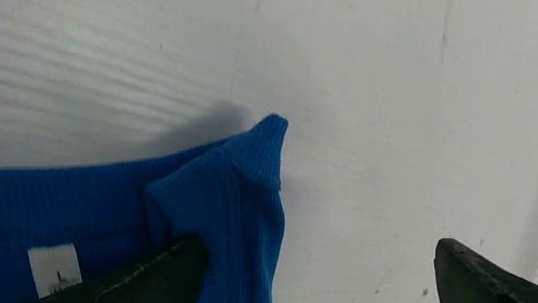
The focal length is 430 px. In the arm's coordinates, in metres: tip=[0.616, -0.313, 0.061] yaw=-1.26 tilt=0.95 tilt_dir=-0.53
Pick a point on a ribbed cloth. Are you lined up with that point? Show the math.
Ribbed cloth: at (216, 192)
Going straight down, the gripper lands at: (286, 234)
Error right in the image: about -0.025 m
Error up in the image: about 0.022 m
Image right, in the arm's axes = (cos(yaw), sin(yaw)) = (cos(-1.26), sin(-1.26)) = (0.306, -0.952)
Image up, in the arm's axes = (-sin(yaw), cos(yaw)) = (0.952, 0.306)
Move = error right * image right + error up * image up = -0.025 * (0.306, -0.952) + 0.022 * (0.952, 0.306) = (0.013, 0.031) m
Target = tip + move = (0.616, -0.313) + (0.013, 0.031) = (0.629, -0.282) m
Distance to move = sqrt(0.013^2 + 0.031^2) = 0.034 m
Lined up (within 0.02 m)? 0.034 >= 0.02, so no
